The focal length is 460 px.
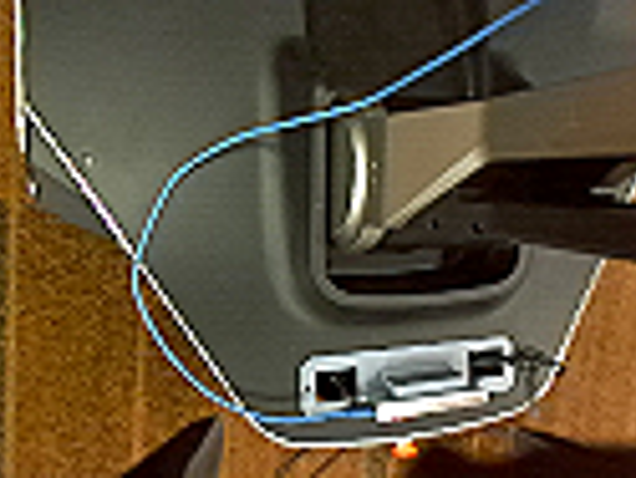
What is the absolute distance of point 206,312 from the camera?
1.222 feet

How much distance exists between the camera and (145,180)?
35.8 centimetres

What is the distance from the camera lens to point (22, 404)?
63.6 cm

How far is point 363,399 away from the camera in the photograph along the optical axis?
1.370ft

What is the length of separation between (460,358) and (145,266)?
307 mm

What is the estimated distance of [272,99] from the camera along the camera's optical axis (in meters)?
0.38

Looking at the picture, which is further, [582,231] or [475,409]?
[475,409]

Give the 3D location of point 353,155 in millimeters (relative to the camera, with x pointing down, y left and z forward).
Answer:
(-61, -25, 337)

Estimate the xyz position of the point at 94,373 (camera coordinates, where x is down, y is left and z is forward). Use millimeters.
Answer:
(200, 331, 660)

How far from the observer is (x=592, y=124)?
7.91 inches

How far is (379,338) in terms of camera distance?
1.408 feet

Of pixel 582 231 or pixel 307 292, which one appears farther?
pixel 307 292

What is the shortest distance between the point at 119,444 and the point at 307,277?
50.2 cm

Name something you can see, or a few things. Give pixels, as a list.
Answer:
- blue cable (145,241)

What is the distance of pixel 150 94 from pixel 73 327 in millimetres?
434

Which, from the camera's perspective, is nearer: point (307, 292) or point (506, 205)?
point (506, 205)

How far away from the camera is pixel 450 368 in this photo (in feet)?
1.48

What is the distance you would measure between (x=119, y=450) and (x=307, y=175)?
0.57 metres
